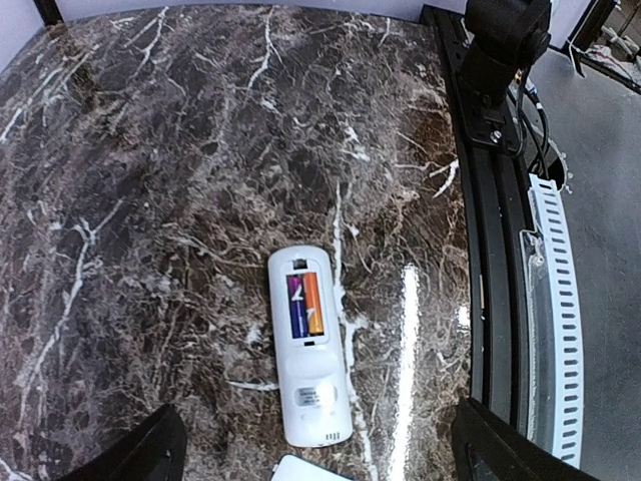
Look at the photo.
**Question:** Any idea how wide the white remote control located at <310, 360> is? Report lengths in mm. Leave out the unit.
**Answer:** 44

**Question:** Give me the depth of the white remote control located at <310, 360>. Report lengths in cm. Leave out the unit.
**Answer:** 21.7

